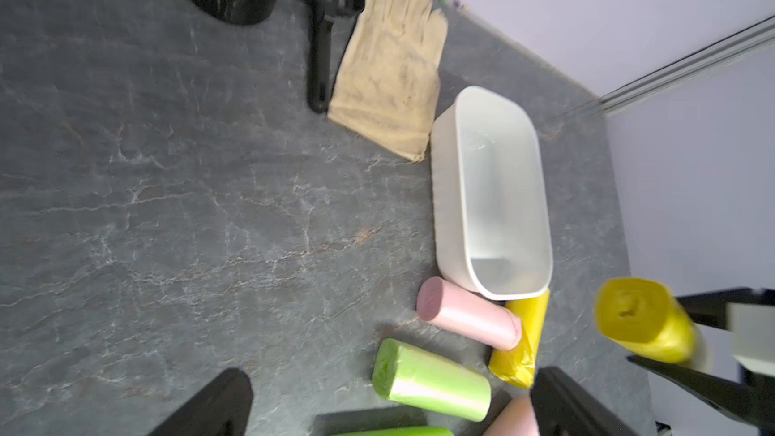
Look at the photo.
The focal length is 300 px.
(1) Is the green roll at (416, 378) to the gripper's left or to its right?
Solution: Right
(2) How far is the green roll at (416, 378) from where the picture was taken in centimetres? Roughly is fine.
Solution: 29 cm
(3) Need to know: does aligning with the plain white plastic storage box at (494, 247) require a leftward move of the jaws?
Solution: No
(4) Work out how far the gripper fingertips are from the stained beige cloth at (387, 85). In centimetres, please. Roughly is fine.
Solution: 35 cm
(5) What's the distance from my viewpoint to the pink trash-bag roll at (449, 307) in centimetres? Roughly is fine.
Solution: 32 cm
(6) Side offset from my fingertips to the pink trash-bag roll at (449, 307) in centimetres? Roughly is fine.
Solution: Right by 7 cm
(7) How far ahead along the tool axis is the plain white plastic storage box at (494, 247) from the TCP in centimetres? Roughly is fine.
Solution: 31 cm
